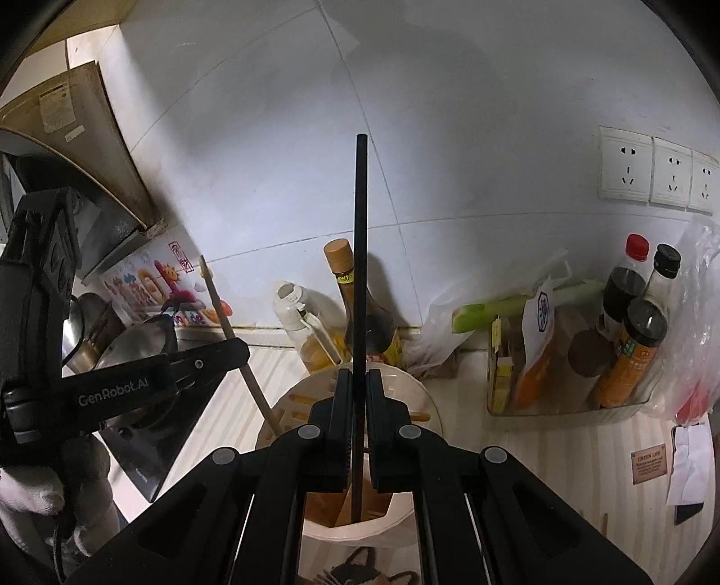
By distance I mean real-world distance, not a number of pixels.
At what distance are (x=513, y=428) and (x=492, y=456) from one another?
0.337m

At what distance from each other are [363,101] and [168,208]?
0.423m

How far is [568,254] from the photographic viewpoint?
28.3cm

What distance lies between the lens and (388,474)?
0.062m

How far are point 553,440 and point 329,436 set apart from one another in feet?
1.210

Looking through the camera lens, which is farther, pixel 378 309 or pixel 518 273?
pixel 378 309

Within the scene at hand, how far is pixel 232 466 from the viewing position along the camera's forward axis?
57mm

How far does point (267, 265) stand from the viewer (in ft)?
1.513

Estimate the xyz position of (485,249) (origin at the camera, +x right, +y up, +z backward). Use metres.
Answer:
(0.162, 0.073, -0.327)

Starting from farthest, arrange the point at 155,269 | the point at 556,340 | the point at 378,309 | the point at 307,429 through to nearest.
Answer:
the point at 155,269, the point at 378,309, the point at 556,340, the point at 307,429

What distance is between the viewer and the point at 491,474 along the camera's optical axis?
0.054 meters

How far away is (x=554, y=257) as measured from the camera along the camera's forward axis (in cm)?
27.4

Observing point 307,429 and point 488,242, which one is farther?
point 488,242

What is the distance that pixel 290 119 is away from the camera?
27.5 centimetres

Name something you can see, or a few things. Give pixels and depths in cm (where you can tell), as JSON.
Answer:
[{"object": "black chopstick", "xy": [360, 252], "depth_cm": 12.9}, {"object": "wooden chopstick", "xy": [221, 315]}]

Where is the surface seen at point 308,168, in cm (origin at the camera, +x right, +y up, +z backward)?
(-6.3, 17.6, -31.9)

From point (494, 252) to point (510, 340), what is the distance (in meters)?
0.123

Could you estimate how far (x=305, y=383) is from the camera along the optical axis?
0.232 metres
